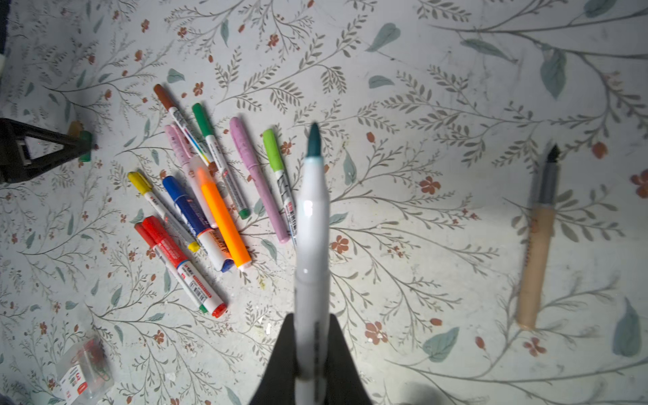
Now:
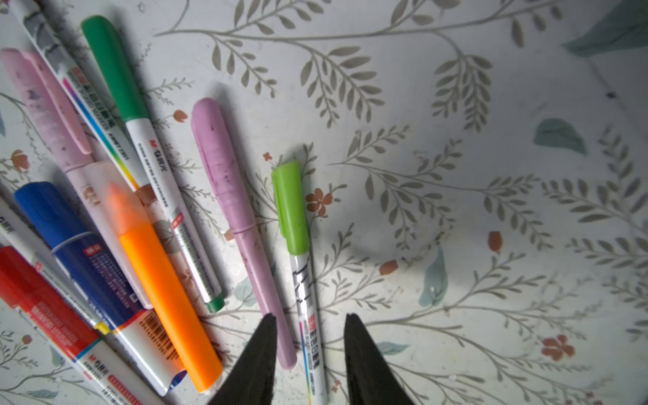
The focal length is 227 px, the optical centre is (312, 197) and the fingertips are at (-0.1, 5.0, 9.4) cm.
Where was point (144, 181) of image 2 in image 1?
[212, 160]
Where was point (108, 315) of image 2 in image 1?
[195, 228]
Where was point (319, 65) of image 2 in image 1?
[276, 92]
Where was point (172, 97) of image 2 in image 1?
[222, 125]
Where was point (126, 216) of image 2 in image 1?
[204, 177]
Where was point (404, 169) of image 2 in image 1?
[319, 119]
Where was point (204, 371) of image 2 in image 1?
[240, 256]
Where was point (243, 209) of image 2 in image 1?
[251, 157]
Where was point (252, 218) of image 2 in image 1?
[256, 162]
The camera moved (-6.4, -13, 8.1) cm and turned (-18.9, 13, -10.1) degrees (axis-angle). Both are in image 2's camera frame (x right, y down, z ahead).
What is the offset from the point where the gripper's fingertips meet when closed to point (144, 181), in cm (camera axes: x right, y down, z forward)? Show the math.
In image 1: (212, 160)
Lens distortion: small
Without the rotation = (212, 160) rotated by (18.9, -13, 10.1) degrees = (139, 33)
Parallax in y = 33 - 181 = -148 px
Pixels from centre = 33 - 197 = -164 px
Depth = (focal length * move down - pixels from centre * move ahead) / parallax = (227 * (-13) - (-164) * 8.1) / (-148) = (-2951 - (-1328.4)) / (-148) = -1622.6 / (-148) = 11.0 cm
Right of the camera = (x - centre x) * depth / focal length = (144 - 312) * 11.0 / 227 = -8.1 cm
Down from the camera = (y - centre y) * depth / focal length = (181 - 197) * 11.0 / 227 = -0.8 cm
From the fingertips = (right, down, depth) - fingertips = (-8.1, -0.8, 11.0) - (-0.1, 5.0, 9.4) = (-8.0, -5.8, 1.6) cm
Between the fingers? no
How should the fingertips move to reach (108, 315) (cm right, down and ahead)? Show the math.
In image 1: (195, 228)
Lens distortion: small
Without the rotation = (195, 228) rotated by (18.9, -13, 10.1) degrees = (118, 121)
Parallax in y = 121 - 315 = -194 px
Pixels from centre = 121 - 197 = -76 px
Depth = (focal length * move down - pixels from centre * move ahead) / parallax = (227 * (-13) - (-76) * 8.1) / (-194) = (-2951 - (-615.6)) / (-194) = -2335.4 / (-194) = 12.0 cm
Right of the camera ≈ -10.8 cm
Down from the camera ≈ 5.9 cm
From the fingertips = (right, down, depth) - fingertips = (-10.8, 5.9, 12.0) - (-0.1, 5.0, 9.4) = (-10.7, 0.9, 2.6) cm
Between the fingers? no
